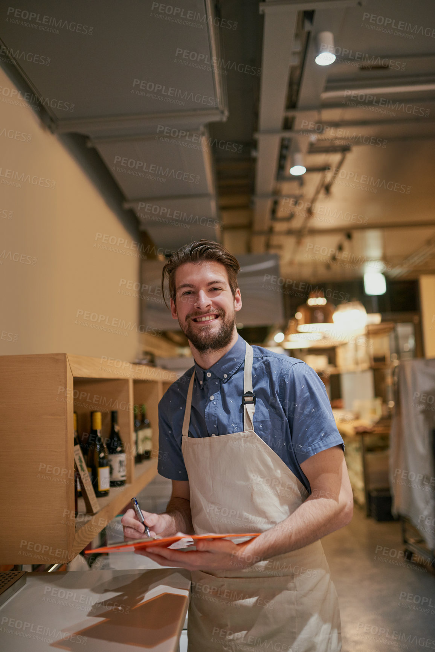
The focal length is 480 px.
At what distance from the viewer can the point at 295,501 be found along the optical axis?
1427mm

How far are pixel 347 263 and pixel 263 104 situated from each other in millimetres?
5387

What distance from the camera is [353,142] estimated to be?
4.01 metres

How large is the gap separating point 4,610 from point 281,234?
531 cm

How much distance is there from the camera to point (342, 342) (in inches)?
330

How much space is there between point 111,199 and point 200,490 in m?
2.93

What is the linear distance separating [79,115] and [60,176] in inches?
14.1

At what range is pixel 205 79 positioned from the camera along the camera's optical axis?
2307 mm

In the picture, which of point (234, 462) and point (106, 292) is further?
point (106, 292)

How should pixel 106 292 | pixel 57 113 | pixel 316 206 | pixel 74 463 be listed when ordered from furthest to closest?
1. pixel 316 206
2. pixel 106 292
3. pixel 57 113
4. pixel 74 463

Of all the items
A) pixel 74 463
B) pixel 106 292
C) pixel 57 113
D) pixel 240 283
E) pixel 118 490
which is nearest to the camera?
pixel 74 463

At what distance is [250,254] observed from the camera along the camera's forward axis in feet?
15.2

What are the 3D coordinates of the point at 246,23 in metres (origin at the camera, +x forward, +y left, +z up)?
(2.88, -0.18, 1.83)

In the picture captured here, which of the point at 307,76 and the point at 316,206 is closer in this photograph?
the point at 307,76

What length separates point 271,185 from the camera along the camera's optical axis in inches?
162

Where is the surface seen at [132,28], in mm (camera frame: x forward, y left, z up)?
(1979, 351, 1233)

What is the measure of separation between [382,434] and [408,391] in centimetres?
202

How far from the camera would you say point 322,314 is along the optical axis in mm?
5664

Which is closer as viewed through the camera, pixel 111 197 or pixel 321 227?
pixel 111 197

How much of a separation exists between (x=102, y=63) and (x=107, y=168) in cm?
167

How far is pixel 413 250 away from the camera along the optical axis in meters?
7.32

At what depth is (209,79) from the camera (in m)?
2.31

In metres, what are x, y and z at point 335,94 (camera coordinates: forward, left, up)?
(3.21, -0.79, 1.56)
